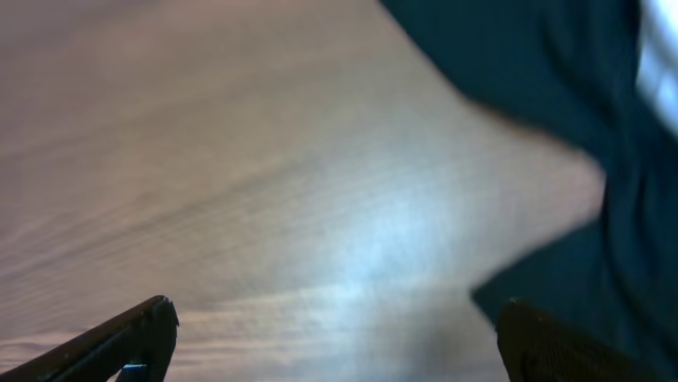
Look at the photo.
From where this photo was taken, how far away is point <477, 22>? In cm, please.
31.1 cm, roughly.
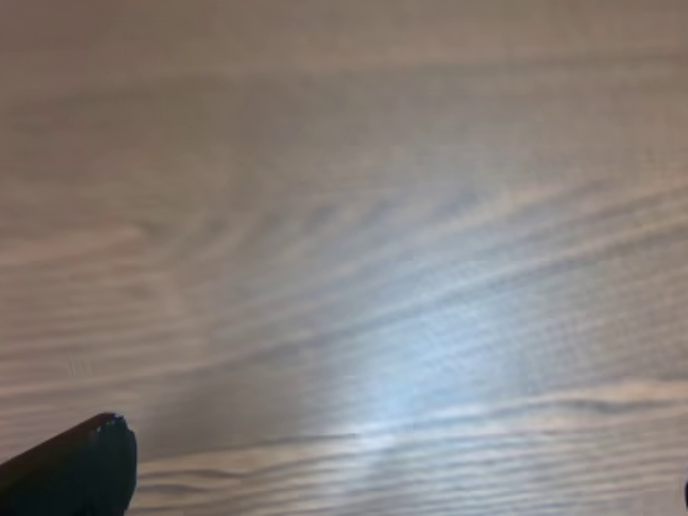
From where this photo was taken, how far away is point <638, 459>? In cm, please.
29.8 cm, roughly.
